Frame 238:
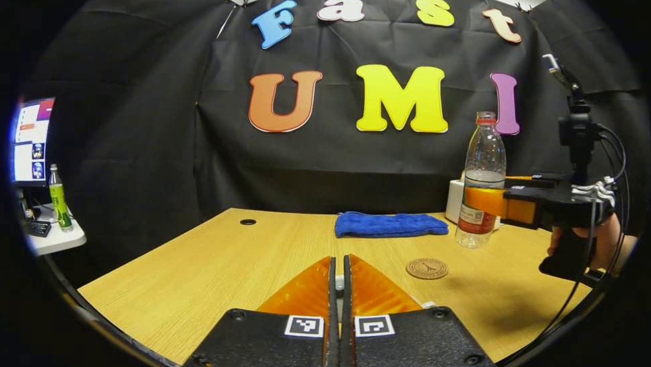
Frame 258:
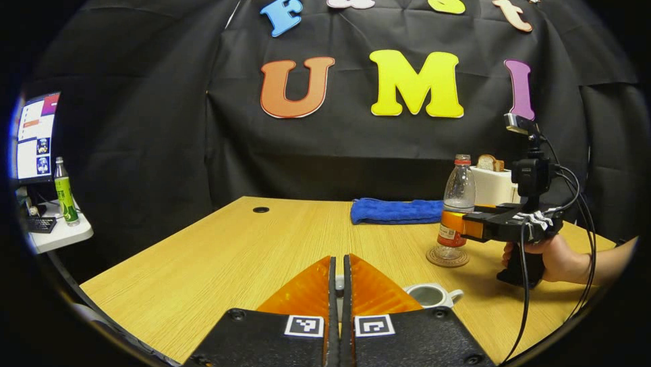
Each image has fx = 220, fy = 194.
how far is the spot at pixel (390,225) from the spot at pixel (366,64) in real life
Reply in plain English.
They're about 638 mm apart.
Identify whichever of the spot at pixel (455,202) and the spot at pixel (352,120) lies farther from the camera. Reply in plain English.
It would be the spot at pixel (352,120).
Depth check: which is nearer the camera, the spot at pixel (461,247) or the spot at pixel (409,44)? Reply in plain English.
I'd say the spot at pixel (461,247).
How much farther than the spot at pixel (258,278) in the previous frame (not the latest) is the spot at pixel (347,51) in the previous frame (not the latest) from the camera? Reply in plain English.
Roughly 373 mm.
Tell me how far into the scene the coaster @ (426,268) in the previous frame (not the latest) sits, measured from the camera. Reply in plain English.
366 mm, roughly.
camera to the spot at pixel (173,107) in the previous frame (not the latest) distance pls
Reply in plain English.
The depth is 657 mm.
